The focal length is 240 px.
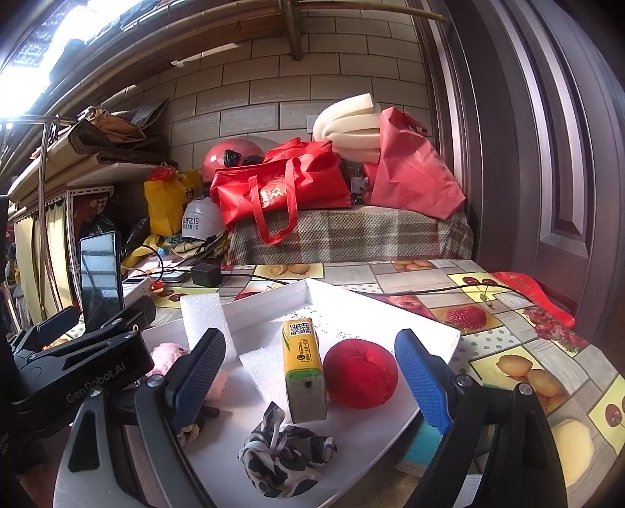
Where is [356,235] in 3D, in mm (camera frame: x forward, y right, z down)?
(664, 130, -81)

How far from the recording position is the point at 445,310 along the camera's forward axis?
1.109 ft

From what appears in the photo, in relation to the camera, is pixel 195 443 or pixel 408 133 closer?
pixel 195 443

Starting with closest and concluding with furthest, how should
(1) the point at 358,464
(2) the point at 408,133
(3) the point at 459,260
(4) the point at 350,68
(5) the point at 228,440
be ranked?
(1) the point at 358,464 → (5) the point at 228,440 → (3) the point at 459,260 → (2) the point at 408,133 → (4) the point at 350,68

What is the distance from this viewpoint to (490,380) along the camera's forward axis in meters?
0.184

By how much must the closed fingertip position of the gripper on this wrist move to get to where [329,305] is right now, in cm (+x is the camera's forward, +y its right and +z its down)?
(22.8, 2.8, 2.5)

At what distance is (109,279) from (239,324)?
188 millimetres

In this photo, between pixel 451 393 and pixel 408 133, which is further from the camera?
pixel 408 133

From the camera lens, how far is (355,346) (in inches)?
7.79

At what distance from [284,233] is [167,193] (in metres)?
0.497

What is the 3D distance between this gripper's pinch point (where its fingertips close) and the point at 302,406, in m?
0.060

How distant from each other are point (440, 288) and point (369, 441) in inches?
12.75

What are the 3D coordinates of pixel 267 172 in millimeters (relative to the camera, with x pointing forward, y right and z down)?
(656, -123, -268)

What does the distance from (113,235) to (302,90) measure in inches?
38.43

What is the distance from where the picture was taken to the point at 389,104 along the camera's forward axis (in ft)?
2.768

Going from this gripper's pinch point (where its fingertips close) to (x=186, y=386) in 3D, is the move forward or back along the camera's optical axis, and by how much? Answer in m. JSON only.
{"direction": "back", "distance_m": 0.058}

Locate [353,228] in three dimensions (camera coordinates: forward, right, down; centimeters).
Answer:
(66.0, 12.2, -10.3)

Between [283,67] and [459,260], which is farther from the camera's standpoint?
[283,67]

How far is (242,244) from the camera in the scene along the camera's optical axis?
70.7cm

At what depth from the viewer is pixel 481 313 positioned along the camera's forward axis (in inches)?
12.16

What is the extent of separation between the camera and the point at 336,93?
848mm

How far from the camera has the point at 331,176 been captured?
0.653 metres

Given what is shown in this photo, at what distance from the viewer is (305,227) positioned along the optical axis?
673mm

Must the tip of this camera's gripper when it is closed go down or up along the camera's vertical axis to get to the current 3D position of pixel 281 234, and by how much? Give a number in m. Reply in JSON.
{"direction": "up", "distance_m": 0.119}

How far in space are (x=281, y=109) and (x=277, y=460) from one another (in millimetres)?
1107

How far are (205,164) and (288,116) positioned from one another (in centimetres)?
41.4

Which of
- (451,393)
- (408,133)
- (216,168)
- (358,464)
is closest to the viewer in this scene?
(451,393)
